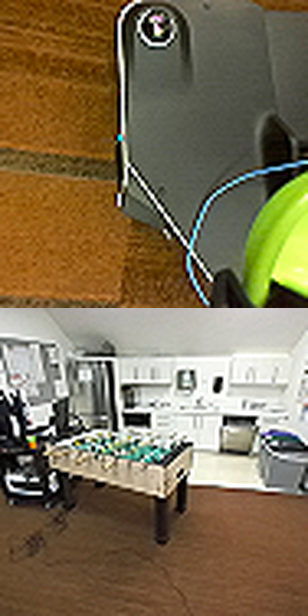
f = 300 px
<question>Give an estimate of the distance between the surface at (44,103) and the surface at (296,53). Roughly is fine. Tell me briefly.</question>
<answer>20 inches or so.</answer>
<question>Which is closest to the camera between the surface at (296,53) and the surface at (86,126)? Tell me briefly.</question>
<answer>The surface at (296,53) is closest.</answer>
<question>Where along the depth axis is the surface at (53,136), counting from the camera? Roughly is fine. Tell me briefly.</question>
<answer>About 27 inches.</answer>
<question>Give me the depth of the surface at (40,260). Roughly is fine. Tell me briefly.</question>
<answer>Looks like 27 inches.</answer>
<question>distance from camera to the surface at (44,103)? Roughly is fine. Tell me briefly.</question>
<answer>Looks like 27 inches.</answer>
<question>Of the surface at (136,109) and the surface at (96,83), which has the smaller depth? Tell me briefly.</question>
<answer>That would be the surface at (136,109).</answer>
